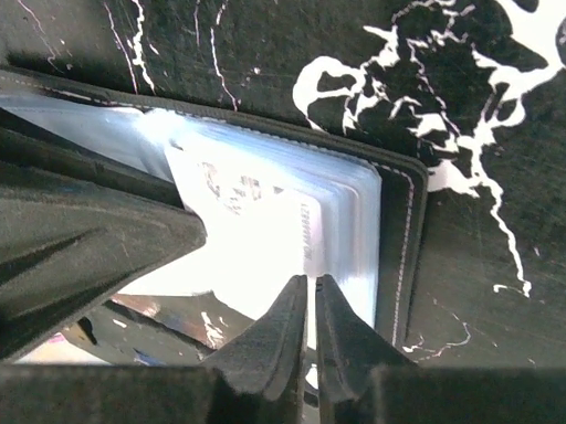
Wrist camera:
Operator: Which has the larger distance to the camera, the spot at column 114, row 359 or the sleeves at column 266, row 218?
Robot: It's the spot at column 114, row 359.
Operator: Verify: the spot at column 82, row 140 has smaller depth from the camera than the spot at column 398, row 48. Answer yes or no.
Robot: No.
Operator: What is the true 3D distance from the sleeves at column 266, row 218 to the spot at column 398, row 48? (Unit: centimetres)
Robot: They're about 6.4 cm apart.
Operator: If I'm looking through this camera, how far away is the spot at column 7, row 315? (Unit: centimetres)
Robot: The spot at column 7, row 315 sits about 14.9 cm away.
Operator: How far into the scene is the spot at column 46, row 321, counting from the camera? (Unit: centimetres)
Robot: Its depth is about 15.1 cm.
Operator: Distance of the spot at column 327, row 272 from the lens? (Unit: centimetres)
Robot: The spot at column 327, row 272 sits about 14.7 cm away.
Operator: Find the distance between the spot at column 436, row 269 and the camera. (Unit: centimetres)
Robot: Its depth is about 14.7 cm.
